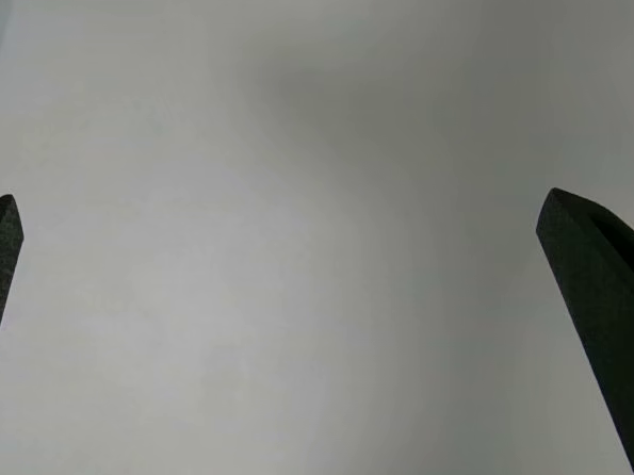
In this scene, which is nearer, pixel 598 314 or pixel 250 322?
pixel 598 314

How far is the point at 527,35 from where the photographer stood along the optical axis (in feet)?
1.023

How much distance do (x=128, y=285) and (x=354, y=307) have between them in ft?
0.344

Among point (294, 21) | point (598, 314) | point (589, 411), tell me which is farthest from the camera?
point (589, 411)

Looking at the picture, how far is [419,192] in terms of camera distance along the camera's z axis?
317 mm

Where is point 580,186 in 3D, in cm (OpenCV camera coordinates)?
(11.3, -2.2, 31.9)

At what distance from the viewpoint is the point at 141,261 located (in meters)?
0.315

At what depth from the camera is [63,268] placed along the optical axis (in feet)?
1.032

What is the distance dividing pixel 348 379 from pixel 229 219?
0.092 meters

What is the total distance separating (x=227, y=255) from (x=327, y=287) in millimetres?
48

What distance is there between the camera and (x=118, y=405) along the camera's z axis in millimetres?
322

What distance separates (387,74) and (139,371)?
17.7 centimetres

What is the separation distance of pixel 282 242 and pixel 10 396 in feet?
0.502

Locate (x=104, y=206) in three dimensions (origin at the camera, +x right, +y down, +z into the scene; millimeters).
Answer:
(-99, -15, 312)

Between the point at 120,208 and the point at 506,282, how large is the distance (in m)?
0.177

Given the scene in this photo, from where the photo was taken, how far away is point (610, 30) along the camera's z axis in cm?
31.3

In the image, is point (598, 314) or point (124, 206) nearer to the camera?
point (598, 314)

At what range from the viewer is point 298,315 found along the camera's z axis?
1.051 feet

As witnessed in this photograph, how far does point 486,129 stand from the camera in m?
0.315

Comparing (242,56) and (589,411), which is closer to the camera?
(242,56)

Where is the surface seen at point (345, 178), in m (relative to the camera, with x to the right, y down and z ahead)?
(0.012, -0.026, 0.315)

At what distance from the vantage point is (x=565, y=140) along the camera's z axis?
1.039 feet

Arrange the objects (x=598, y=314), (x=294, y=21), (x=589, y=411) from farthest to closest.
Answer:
(x=589, y=411)
(x=294, y=21)
(x=598, y=314)
